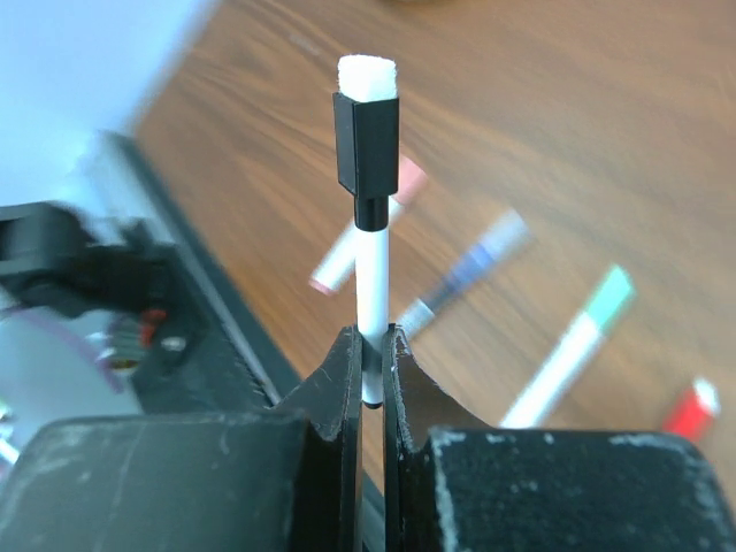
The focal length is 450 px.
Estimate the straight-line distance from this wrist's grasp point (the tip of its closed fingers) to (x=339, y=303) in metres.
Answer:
0.205

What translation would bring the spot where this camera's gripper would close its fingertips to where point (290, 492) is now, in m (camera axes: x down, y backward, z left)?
(-0.002, 0.115, 0.005)

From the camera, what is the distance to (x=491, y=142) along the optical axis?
31.2cm

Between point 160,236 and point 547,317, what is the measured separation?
42.0 cm

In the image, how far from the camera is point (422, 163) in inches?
13.30

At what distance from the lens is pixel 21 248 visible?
35.2 cm

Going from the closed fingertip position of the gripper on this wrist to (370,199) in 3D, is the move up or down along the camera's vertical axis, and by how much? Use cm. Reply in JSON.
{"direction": "up", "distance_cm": 3.9}

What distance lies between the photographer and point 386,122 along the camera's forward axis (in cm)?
10.0

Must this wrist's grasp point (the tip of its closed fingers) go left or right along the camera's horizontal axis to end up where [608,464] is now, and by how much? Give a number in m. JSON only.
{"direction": "right", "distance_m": 0.018}

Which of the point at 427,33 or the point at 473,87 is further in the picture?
the point at 427,33

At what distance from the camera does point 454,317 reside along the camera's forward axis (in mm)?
300

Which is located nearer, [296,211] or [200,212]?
[296,211]

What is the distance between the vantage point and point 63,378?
538 millimetres

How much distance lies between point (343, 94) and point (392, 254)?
9.30 inches

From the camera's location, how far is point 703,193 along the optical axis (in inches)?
9.45

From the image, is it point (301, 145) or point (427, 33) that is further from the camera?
point (301, 145)

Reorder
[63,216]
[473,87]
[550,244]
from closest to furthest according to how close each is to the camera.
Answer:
[550,244]
[473,87]
[63,216]

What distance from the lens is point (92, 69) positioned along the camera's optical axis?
57.4 cm

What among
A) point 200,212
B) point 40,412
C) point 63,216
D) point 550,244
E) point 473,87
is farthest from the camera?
point 40,412

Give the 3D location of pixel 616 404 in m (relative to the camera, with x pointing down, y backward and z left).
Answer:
(0.065, -0.242, -0.129)

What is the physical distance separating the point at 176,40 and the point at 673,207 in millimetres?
600

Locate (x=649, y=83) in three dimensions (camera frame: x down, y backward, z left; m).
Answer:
(-0.119, -0.265, -0.162)

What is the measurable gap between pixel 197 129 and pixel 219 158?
0.064 m

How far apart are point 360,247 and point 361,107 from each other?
0.039 m

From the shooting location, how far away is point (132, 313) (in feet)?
1.458

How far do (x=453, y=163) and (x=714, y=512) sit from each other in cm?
31.2

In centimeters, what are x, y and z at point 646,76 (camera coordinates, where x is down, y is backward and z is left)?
(-12.3, -26.7, -16.1)
